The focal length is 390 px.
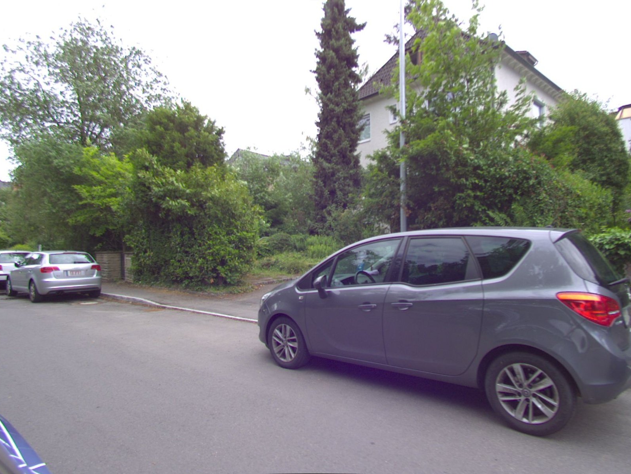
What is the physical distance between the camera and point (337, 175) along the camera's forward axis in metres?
17.5

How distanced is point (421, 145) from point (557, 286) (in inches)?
168

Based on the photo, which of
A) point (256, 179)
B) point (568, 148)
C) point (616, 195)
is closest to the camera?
point (568, 148)

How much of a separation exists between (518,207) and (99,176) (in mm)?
15232

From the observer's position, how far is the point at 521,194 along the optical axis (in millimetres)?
7084

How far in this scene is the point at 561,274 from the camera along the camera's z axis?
9.68 feet

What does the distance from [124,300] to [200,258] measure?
7.89 feet

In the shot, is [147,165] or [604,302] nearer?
[604,302]

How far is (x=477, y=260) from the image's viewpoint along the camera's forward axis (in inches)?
132

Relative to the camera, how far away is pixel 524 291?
302 centimetres

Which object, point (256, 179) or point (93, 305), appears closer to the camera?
point (93, 305)

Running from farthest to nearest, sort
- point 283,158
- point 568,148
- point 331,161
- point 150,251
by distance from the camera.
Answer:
point 283,158 > point 331,161 > point 150,251 > point 568,148

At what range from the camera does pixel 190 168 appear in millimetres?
12032

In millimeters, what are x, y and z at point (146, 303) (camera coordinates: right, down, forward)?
(-4438, 1695, 10379)

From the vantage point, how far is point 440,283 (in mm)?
3487

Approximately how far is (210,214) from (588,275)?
9693 millimetres

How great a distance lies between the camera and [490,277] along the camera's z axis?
325cm

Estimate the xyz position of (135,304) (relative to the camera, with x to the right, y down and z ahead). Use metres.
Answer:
(-4.87, 1.78, 10.67)

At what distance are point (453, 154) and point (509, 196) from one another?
46.4 inches

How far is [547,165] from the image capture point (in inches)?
259

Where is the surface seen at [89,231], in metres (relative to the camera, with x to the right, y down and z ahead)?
(-9.29, -0.22, 16.22)

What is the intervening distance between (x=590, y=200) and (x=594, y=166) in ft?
10.5

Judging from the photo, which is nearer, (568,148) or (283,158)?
(568,148)
